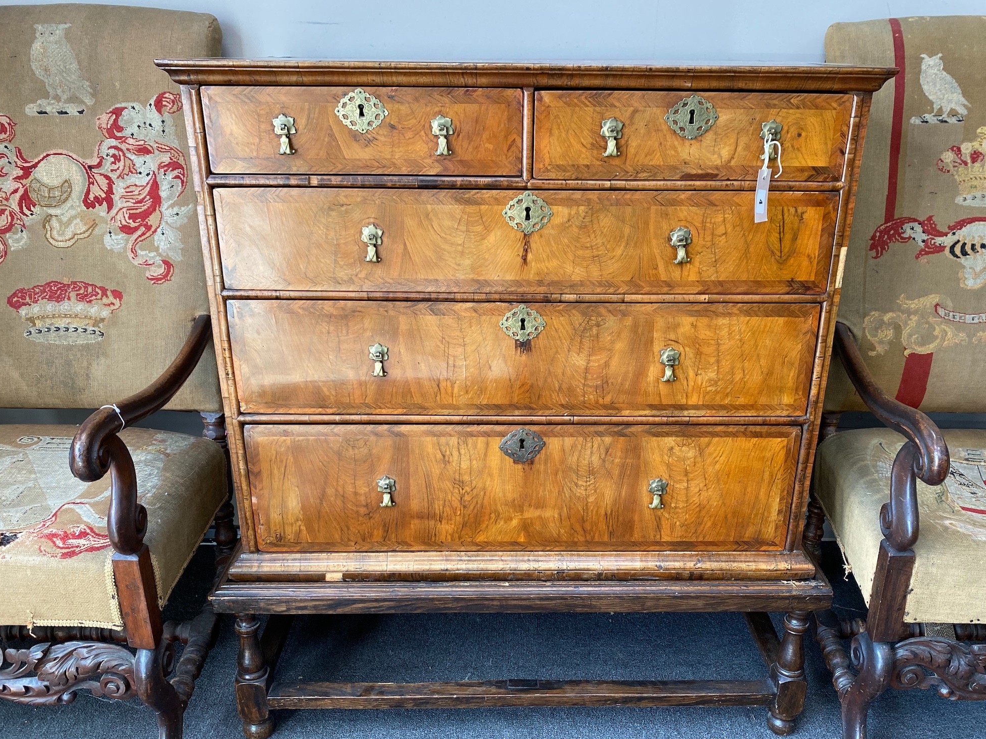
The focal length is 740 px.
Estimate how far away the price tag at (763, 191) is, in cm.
144.8
